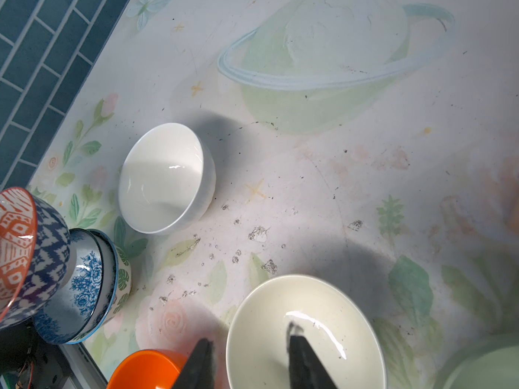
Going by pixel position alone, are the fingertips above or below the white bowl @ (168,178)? below
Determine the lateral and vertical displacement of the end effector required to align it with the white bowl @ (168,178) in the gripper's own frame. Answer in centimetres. 9.9 centimetres left; 3.0 centimetres down
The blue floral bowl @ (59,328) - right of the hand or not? no
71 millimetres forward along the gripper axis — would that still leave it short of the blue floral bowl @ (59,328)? yes
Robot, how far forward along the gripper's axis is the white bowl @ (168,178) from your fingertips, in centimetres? about 24.0 centimetres
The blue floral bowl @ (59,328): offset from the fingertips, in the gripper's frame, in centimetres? 21.1 centimetres left; 15.8 centimetres down; 13.1 centimetres forward
